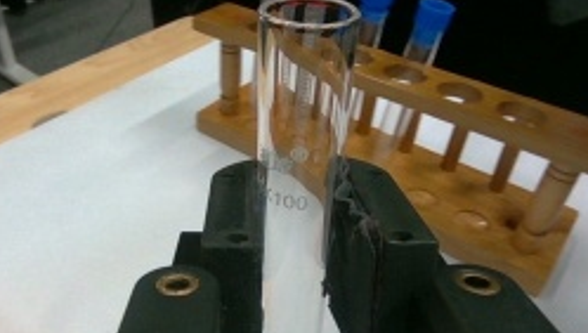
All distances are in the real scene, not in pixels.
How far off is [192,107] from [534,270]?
0.257 metres

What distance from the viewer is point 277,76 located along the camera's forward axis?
0.068 metres

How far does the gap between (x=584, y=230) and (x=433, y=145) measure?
4.20 inches

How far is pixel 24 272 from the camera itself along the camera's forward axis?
0.254m

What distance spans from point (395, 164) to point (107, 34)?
1893 millimetres

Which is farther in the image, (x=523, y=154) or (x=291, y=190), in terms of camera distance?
(x=523, y=154)

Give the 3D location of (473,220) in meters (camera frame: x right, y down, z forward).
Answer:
(0.100, 0.031, 0.296)

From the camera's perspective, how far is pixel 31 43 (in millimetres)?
1865

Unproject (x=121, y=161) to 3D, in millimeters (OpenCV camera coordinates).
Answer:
(-115, -3, 335)

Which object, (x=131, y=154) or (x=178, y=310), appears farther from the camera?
(x=131, y=154)

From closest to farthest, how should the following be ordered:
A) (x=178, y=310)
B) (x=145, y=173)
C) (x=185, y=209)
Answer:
(x=178, y=310), (x=185, y=209), (x=145, y=173)

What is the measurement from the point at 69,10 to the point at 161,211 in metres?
2.156

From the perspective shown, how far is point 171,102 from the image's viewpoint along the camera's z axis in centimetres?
39.9

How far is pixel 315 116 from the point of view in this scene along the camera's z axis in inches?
2.76

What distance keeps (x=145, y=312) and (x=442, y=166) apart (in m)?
0.291

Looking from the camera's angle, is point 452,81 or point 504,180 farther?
point 504,180

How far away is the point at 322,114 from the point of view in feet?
0.230

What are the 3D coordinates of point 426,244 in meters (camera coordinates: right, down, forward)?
(0.018, 0.011, 0.073)

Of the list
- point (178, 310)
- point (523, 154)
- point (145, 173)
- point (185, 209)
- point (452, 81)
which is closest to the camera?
point (178, 310)

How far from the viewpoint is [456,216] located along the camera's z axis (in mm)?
299

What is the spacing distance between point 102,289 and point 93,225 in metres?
0.049

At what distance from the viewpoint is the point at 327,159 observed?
0.075 metres

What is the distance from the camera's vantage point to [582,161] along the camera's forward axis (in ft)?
0.761
